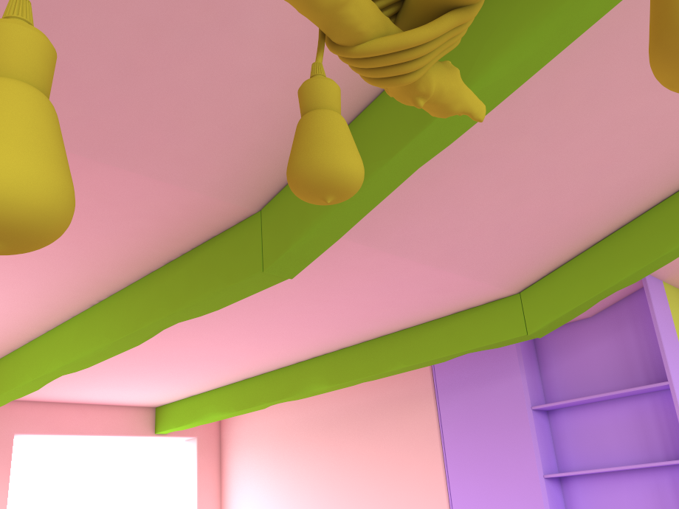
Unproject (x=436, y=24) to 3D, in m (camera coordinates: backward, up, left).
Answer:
(-0.93, 0.33, -0.14)

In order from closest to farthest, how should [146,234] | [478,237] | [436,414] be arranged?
[146,234], [478,237], [436,414]

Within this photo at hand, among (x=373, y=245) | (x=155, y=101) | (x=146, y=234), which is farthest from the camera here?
(x=373, y=245)

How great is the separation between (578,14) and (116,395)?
537cm

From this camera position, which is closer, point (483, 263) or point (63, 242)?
point (63, 242)

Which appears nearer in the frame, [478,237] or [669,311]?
[478,237]

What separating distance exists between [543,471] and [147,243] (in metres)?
3.21

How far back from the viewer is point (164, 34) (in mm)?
1899

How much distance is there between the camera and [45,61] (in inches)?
19.5

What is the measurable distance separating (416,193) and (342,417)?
3.61 meters

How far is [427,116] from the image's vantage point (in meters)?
2.12

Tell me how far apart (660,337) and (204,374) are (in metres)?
3.51

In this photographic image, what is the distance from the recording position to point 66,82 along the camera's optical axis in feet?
6.40

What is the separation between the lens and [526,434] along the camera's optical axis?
4.65 m

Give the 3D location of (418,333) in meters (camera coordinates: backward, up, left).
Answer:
(-4.56, -0.55, -0.55)

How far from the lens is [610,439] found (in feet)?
14.7

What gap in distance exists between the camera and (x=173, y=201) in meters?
2.56

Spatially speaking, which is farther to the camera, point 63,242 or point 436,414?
point 436,414

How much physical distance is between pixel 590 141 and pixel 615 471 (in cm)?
254

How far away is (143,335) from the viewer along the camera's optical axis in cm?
331

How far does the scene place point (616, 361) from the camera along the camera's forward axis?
455 cm

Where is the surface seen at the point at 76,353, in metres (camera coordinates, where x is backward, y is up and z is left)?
(-3.67, -0.55, 1.46)

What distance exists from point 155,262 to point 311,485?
12.1 feet
